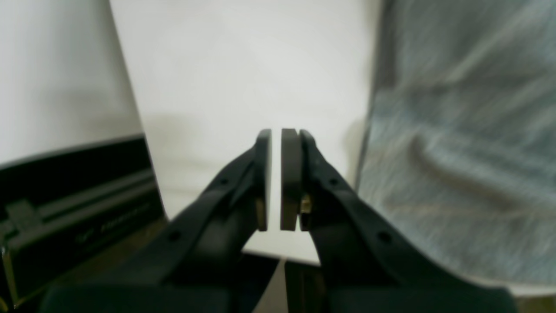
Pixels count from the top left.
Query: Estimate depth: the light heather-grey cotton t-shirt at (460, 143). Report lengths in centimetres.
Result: The depth is 17.8 centimetres.
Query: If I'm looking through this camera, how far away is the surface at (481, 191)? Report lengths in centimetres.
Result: 18.0 centimetres from the camera.
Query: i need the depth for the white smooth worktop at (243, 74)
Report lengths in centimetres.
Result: Close to 24.5 centimetres.
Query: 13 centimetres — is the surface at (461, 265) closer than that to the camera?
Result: nope
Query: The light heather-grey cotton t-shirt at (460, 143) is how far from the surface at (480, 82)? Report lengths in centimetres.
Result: Best guess: 4.4 centimetres.
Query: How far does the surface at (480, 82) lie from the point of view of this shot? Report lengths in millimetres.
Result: 162 millimetres from the camera.
